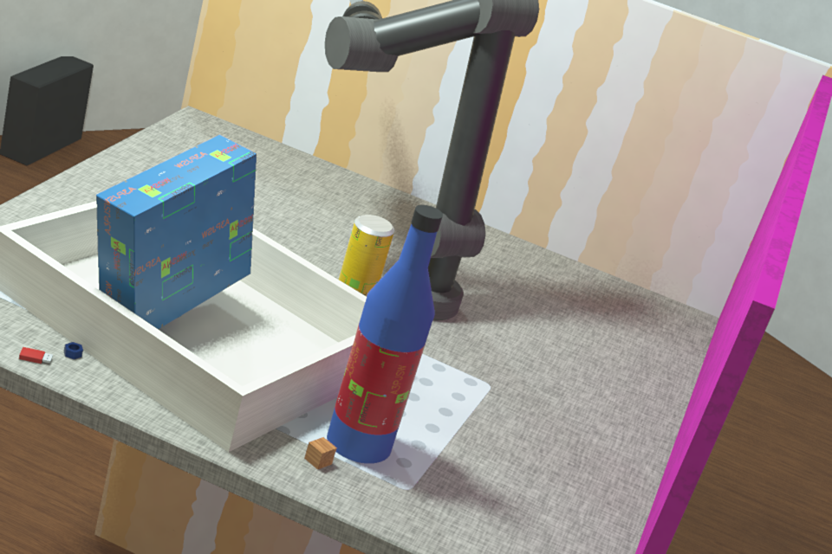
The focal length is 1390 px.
### What is the distance between the camera and the nut seen at (73, 351), in metres? Roughly is fine. Answer in a sentence.
The depth of the nut seen at (73, 351) is 1.6 meters.

### From the camera's viewpoint, is the spot at pixel (343, 415) closer in than the spot at pixel (723, 174)? Write 1 for yes and 0 for no.
1

### Estimate how far the nut seen at (73, 351) lies from the bottle seen at (386, 350) in the physical scene. I need it in metres. Roughly is fine. Answer in a sentence.
The distance of the bottle seen at (386, 350) from the nut seen at (73, 351) is about 0.4 meters.

